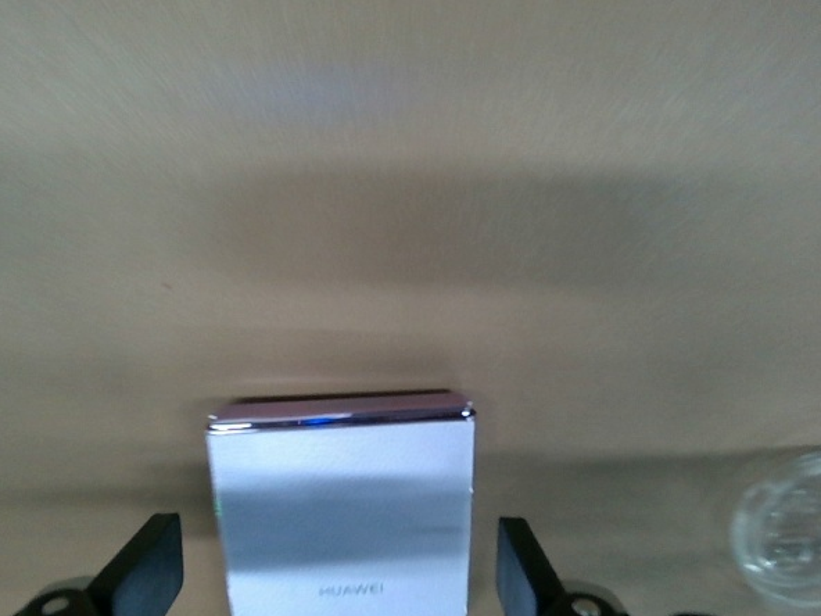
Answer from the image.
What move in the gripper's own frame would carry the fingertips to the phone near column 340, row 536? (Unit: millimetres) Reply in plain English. Head 1 mm to the left, 0 mm down and 3 mm back.
